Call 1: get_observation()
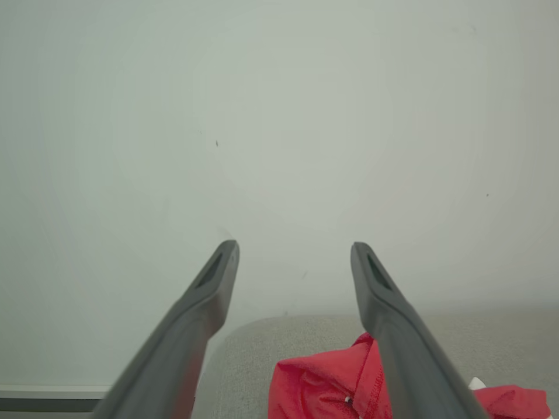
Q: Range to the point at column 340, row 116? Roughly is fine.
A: By my estimate, the point at column 340, row 116 is 20 inches from the camera.
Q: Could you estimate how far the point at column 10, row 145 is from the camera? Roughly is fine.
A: The distance from the camera to the point at column 10, row 145 is 19 inches.
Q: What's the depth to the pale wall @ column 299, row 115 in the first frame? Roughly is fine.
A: The depth at the pale wall @ column 299, row 115 in the first frame is 20 inches.
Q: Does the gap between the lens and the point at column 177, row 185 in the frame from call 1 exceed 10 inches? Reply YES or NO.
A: YES.
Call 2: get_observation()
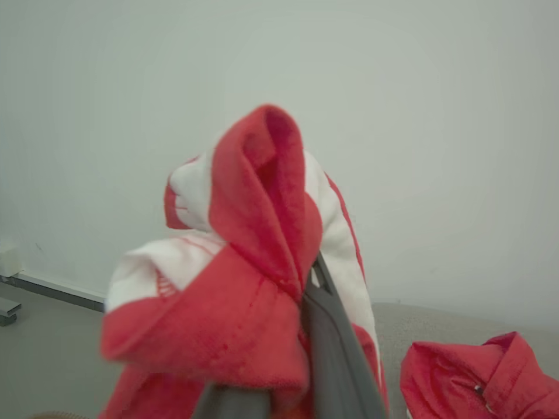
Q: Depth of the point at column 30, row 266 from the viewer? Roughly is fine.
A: Seen from the camera, the point at column 30, row 266 lies at a depth of 35 inches.
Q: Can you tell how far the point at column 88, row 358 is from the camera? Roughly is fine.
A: The picture puts the point at column 88, row 358 at a depth of 28 inches.
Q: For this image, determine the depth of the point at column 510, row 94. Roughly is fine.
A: The distance between the lens and the point at column 510, row 94 is 17 inches.
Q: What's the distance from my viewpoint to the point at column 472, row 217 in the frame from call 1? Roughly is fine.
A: The z-distance from the camera to the point at column 472, row 217 in the frame from call 1 is 22 inches.
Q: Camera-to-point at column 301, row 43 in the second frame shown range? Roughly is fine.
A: From where the picture was taken, the point at column 301, row 43 in the second frame shown is about 20 inches away.
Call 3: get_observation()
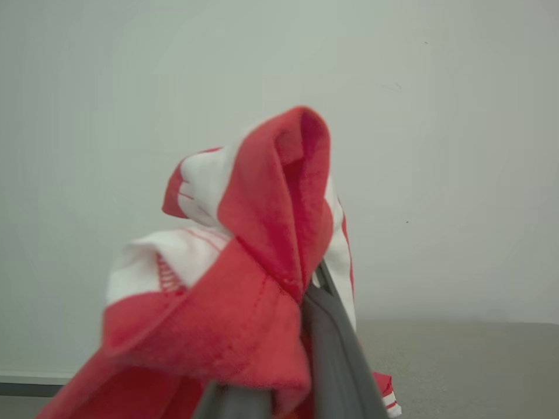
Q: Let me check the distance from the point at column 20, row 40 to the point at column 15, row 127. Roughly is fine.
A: The point at column 15, row 127 lies at a distance from the point at column 20, row 40 of about 6 inches.
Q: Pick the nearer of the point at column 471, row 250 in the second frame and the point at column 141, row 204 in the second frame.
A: Comparing how far the point at column 471, row 250 in the second frame and the point at column 141, row 204 in the second frame are from the camera, the nearer is the point at column 471, row 250 in the second frame.
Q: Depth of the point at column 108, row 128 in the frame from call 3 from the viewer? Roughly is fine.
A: In camera coordinates, the point at column 108, row 128 in the frame from call 3 has a depth of 22 inches.
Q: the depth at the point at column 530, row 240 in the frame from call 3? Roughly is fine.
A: The point at column 530, row 240 in the frame from call 3 lies at roughly 27 inches from the camera.
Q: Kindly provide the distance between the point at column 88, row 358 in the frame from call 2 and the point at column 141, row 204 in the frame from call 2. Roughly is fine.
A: As the crow flies, the point at column 88, row 358 in the frame from call 2 to the point at column 141, row 204 in the frame from call 2 is 16 inches.
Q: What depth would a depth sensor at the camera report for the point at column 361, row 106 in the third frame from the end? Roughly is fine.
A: The estimated depth of the point at column 361, row 106 in the third frame from the end from the camera is 20 inches.
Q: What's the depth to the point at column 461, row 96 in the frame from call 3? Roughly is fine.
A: The distance between the lens and the point at column 461, row 96 in the frame from call 3 is 23 inches.
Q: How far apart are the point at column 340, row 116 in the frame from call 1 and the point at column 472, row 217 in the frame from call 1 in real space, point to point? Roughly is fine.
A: The point at column 472, row 217 in the frame from call 1 lies at a distance from the point at column 340, row 116 in the frame from call 1 of about 13 inches.
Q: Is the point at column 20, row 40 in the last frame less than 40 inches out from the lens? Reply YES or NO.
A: YES.
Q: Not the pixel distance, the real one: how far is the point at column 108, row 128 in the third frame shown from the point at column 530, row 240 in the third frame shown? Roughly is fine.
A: The real-world distance between the point at column 108, row 128 in the third frame shown and the point at column 530, row 240 in the third frame shown is approximately 39 inches.
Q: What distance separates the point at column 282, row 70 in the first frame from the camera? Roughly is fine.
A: The estimated depth of the point at column 282, row 70 in the first frame from the camera is 19 inches.
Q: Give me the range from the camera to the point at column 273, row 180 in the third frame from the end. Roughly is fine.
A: The point at column 273, row 180 in the third frame from the end has a depth from the camera of 21 inches.
